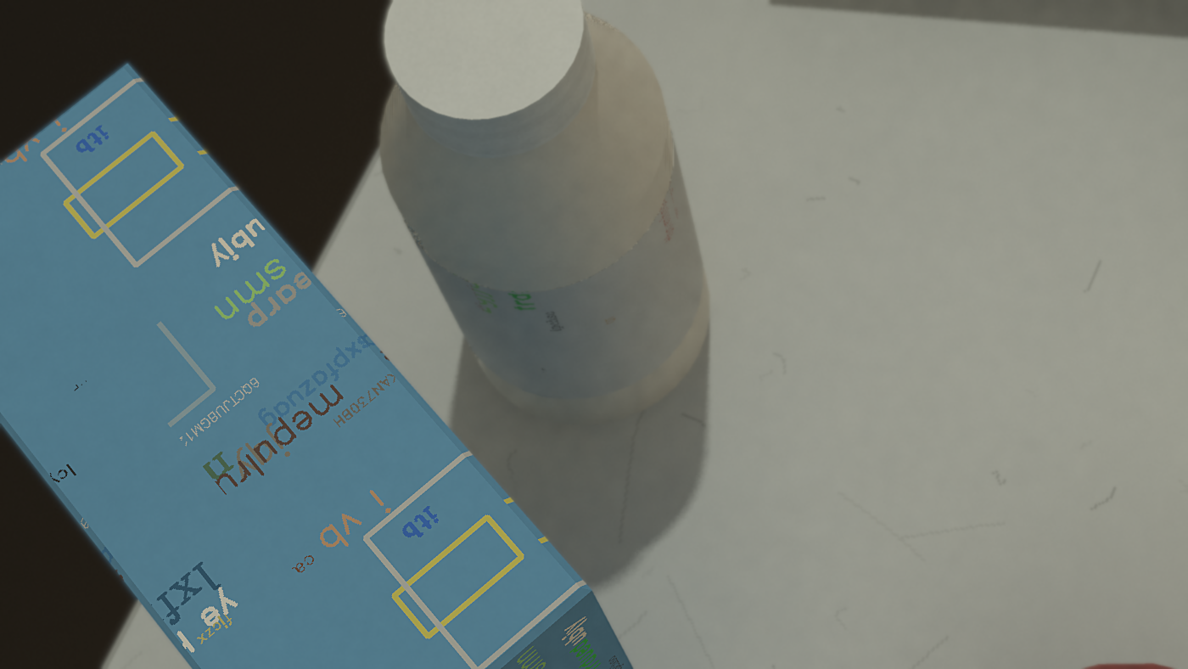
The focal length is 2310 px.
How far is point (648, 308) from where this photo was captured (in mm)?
399

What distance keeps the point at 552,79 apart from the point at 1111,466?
14.4 cm

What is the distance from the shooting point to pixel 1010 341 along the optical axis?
431mm

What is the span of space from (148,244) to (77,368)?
1.6 centimetres

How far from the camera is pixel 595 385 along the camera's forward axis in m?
0.417

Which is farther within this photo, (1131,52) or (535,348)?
(1131,52)

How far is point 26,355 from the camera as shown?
257 millimetres

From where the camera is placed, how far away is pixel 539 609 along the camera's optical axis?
238mm

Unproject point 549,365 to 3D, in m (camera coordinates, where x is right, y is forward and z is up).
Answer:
(-0.008, 0.407, -0.005)

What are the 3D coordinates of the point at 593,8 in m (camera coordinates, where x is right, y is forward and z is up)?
(0.000, 0.469, 0.066)

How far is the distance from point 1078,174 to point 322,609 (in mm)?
241

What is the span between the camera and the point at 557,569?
0.239 metres

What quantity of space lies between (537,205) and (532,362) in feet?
0.183

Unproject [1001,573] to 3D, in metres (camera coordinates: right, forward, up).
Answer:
(0.073, 0.416, -0.043)

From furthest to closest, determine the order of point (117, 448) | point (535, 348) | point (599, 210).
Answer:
point (535, 348) → point (599, 210) → point (117, 448)

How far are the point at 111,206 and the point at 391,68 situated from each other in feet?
0.284

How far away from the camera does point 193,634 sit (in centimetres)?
24.2

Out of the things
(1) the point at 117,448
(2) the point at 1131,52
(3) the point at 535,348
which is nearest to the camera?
(1) the point at 117,448

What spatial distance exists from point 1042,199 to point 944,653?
0.090 meters

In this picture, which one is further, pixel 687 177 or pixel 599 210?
pixel 687 177

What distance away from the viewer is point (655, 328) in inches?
16.06

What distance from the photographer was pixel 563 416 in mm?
434
